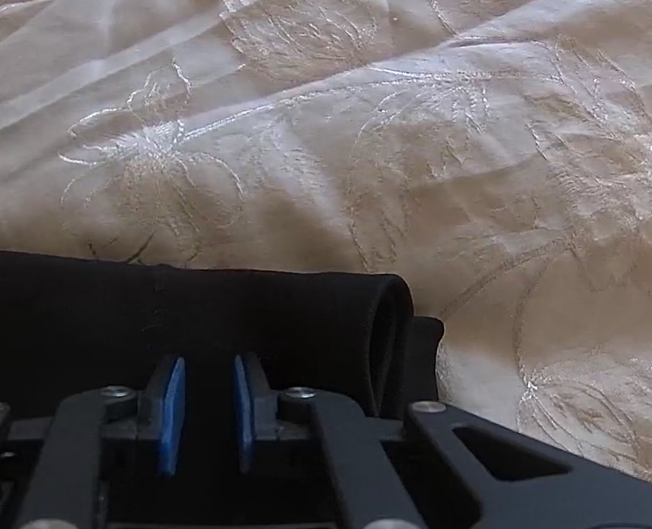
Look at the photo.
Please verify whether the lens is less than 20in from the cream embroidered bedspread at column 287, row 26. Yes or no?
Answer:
yes
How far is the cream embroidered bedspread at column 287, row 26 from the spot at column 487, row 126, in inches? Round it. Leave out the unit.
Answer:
3
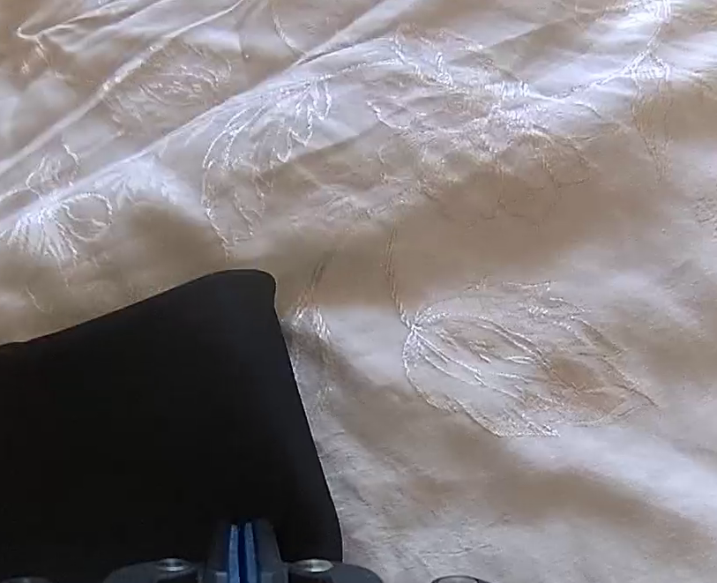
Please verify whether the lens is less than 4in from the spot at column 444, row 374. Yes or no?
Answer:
no
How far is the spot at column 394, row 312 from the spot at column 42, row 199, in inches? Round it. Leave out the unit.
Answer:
6
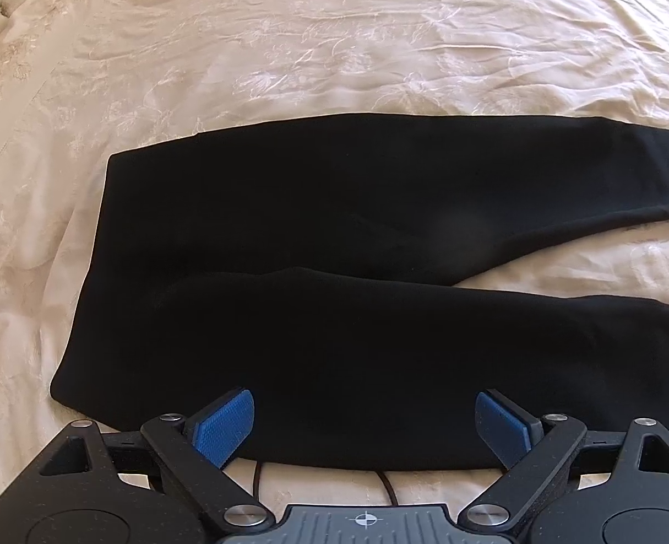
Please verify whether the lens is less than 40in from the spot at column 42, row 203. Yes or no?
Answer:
yes
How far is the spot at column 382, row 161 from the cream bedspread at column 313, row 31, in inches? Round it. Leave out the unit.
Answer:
10
